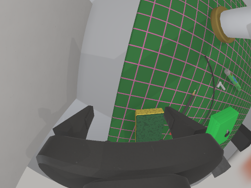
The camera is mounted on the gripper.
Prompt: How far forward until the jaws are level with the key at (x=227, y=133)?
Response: Approx. 2.8 cm

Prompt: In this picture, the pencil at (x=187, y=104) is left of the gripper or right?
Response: Right

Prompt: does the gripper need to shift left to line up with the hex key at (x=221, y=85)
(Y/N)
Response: N

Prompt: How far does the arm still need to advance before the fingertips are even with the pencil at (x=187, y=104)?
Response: Approx. 7.0 cm

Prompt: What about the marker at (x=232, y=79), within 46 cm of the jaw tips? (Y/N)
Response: Y

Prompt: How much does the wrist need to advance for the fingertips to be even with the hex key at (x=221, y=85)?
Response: Approx. 6.8 cm

